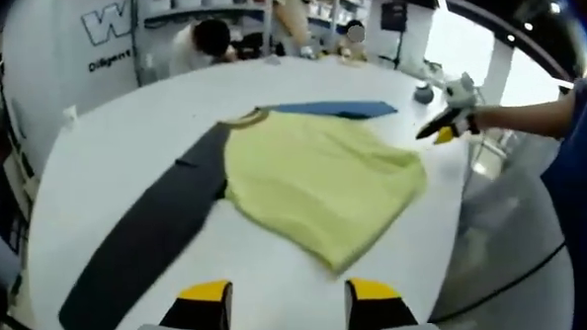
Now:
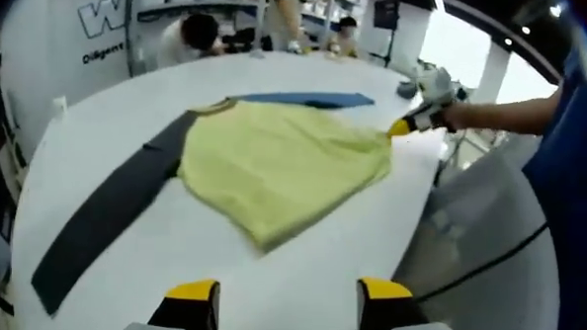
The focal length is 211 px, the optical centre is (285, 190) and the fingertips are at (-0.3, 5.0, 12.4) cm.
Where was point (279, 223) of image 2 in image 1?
[347, 246]
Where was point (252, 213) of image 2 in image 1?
[320, 237]
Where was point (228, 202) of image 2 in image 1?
[292, 226]
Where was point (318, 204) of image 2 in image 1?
[377, 223]
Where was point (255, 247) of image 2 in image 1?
[328, 271]
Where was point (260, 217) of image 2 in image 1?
[329, 241]
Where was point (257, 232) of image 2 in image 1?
[330, 257]
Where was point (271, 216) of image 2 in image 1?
[338, 239]
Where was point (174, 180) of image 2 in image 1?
[222, 202]
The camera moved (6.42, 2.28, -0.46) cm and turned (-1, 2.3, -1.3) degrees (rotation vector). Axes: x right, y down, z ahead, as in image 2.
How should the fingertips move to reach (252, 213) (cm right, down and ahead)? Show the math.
Same point in image 1: (320, 237)
Lens distortion: small
Corrected for the turn = (320, 237) rotated by (1, -2.3, 1.3) degrees = (310, 234)
Disparity in x = 310 − 252 = 58 px
Pixels from centre = 310 − 285 = 25 px
Depth = (focal length × move right − pixels from centre × move ahead) / disparity = (211 × 6.42 − 25 × (-0.46)) / 58 = (1354.62 − (-11.5)) / 58 = 1366.12 / 58 = 23.6 cm
Right of the camera ≈ -3.8 cm
Down from the camera ≈ 2.7 cm
From the fingertips = (right, down, depth) − fingertips = (-3.8, 2.7, 23.6) − (-0.3, 5.0, 12.4) = (-3.5, -2.3, 11.2) cm
Between the fingers? no
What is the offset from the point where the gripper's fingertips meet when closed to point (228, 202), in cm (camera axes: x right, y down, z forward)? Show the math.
Same point in image 1: (292, 226)
Lens distortion: small
Corrected for the turn = (292, 226) rotated by (1, -2.3, 1.3) degrees = (283, 222)
Disparity in x = 283 − 228 = 55 px
Pixels from centre = 283 − 285 = -2 px
Depth = (focal length × move right − pixels from centre × move ahead) / disparity = (211 × 6.42 − (-2) × (-0.46)) / 55 = (1354.62 − 0.92) / 55 = 1353.7 / 55 = 24.6 cm
Right of the camera ≈ -6.8 cm
Down from the camera ≈ 1.4 cm
From the fingertips = (right, down, depth) − fingertips = (-6.8, 1.4, 24.6) − (-0.3, 5.0, 12.4) = (-6.5, -3.6, 12.2) cm
Between the fingers? no
